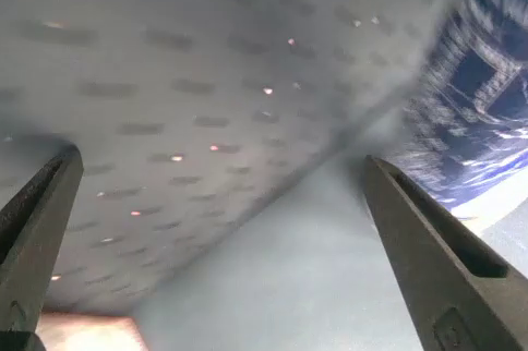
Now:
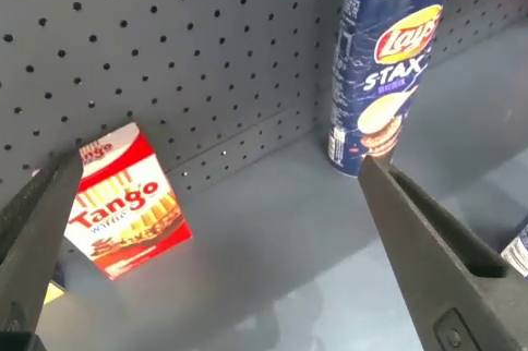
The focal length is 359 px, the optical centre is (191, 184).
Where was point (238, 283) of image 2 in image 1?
out of view
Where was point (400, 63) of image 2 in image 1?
out of view
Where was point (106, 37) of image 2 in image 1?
out of view
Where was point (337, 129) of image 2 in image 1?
hidden
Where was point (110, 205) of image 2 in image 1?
out of view
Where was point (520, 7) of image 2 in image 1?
out of view
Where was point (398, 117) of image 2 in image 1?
out of view
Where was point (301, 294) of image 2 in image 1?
out of view
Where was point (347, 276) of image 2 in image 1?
out of view
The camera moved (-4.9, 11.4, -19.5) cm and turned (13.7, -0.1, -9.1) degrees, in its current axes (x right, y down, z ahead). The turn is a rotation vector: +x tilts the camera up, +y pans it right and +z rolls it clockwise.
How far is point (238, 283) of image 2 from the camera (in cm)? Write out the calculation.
In image 1: out of view, so can't triangulate
Depth by eye ≈ 34.9 cm
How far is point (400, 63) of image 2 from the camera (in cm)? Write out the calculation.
In image 1: out of view, so can't triangulate
Depth by eye ≈ 29.0 cm
